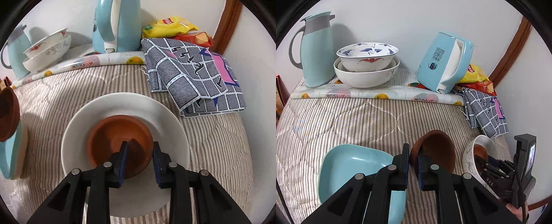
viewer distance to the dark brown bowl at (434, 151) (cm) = 12.7
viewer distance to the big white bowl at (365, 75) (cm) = 20.0
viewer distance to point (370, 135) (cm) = 20.9
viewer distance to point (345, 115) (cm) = 21.5
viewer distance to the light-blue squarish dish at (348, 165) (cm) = 15.1
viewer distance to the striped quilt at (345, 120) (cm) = 20.7
